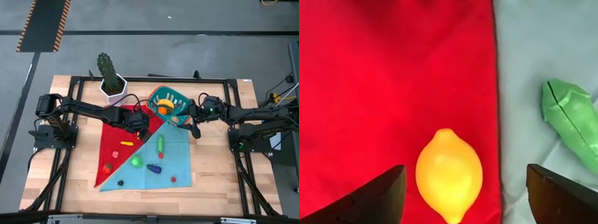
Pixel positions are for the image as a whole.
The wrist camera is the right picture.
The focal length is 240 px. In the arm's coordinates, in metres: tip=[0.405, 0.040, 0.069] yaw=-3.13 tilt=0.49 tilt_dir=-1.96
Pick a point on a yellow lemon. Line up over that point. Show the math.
Yellow lemon: at (448, 175)
Spot straight below the gripper: (443, 170)
Offset right in the picture ≈ 0.004 m
Offset up in the picture ≈ -0.003 m
Picture right, in the arm's axes = (cos(yaw), sin(yaw)) = (cos(-3.13), sin(-3.13)) = (-1.000, -0.012)
Picture up, in the arm's axes = (-sin(yaw), cos(yaw)) = (0.012, -1.000)
Move = offset right * picture right + offset up * picture up = 0.004 * (-1.000, -0.012) + (-0.003) * (0.012, -1.000) = (-0.004, 0.003) m
Target = tip + move = (0.405, 0.040) + (-0.004, 0.003) = (0.401, 0.043) m
Distance to move = sqrt((-0.004)^2 + 0.003^2) = 0.005 m
Lined up already (within 0.02 m)? 0.005 < 0.02, so yes
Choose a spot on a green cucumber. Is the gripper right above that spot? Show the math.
Green cucumber: at (583, 127)
Spot straight below the gripper: (443, 170)
Offset right in the picture ≈ 0.103 m
Offset up in the picture ≈ 0.028 m
Picture right, in the arm's axes = (cos(yaw), sin(yaw)) = (cos(-3.13), sin(-3.13)) = (-1.000, -0.012)
Picture up, in the arm's axes = (-sin(yaw), cos(yaw)) = (0.012, -1.000)
Move = offset right * picture right + offset up * picture up = 0.103 * (-1.000, -0.012) + 0.028 * (0.012, -1.000) = (-0.103, -0.029) m
Target = tip + move = (0.405, 0.040) + (-0.103, -0.029) = (0.302, 0.011) m
Distance to move = sqrt((-0.103)^2 + (-0.029)^2) = 0.107 m
Lined up (within 0.02 m)? 0.107 >= 0.02, so no
